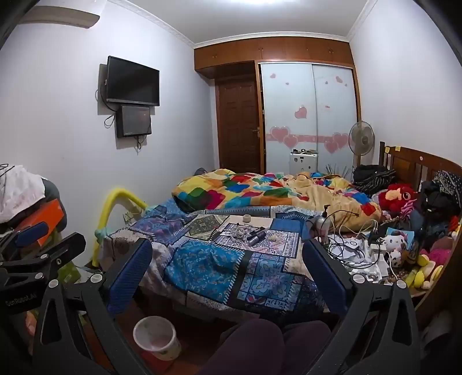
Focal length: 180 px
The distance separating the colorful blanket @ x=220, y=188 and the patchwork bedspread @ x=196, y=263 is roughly six hundred ninety-four millimetres.
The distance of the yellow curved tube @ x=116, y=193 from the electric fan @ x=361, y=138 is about two thousand five hundred twenty-one millimetres.
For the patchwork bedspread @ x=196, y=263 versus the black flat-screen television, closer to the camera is the patchwork bedspread.
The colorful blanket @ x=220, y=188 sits one thousand two hundred fourteen millimetres from the camera.
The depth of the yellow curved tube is one thousand two hundred fifty-six millimetres.
